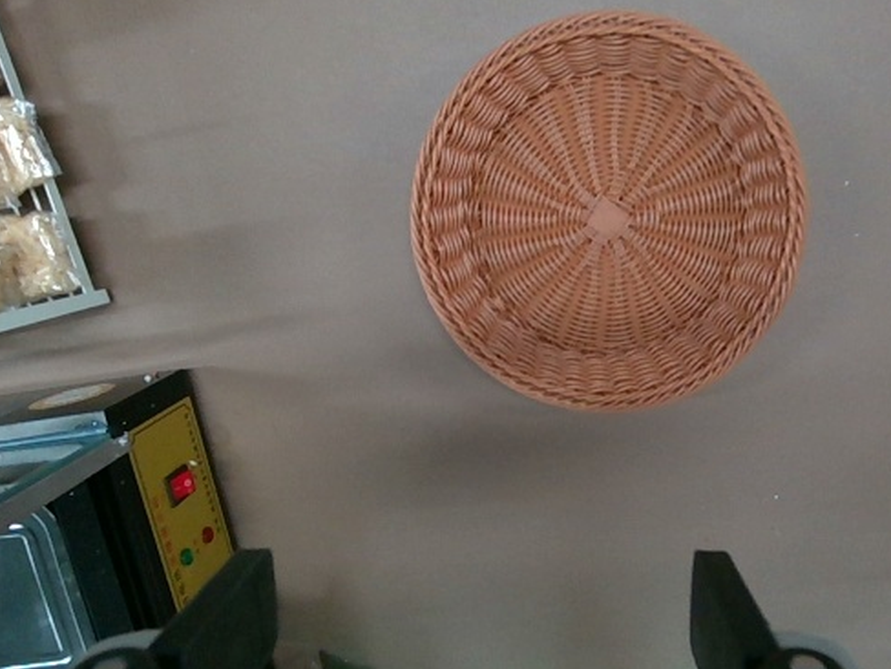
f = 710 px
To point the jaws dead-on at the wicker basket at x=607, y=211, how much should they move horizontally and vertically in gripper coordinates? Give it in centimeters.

right 6.6; up 8.2

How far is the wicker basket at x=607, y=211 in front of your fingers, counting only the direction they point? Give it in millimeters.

417

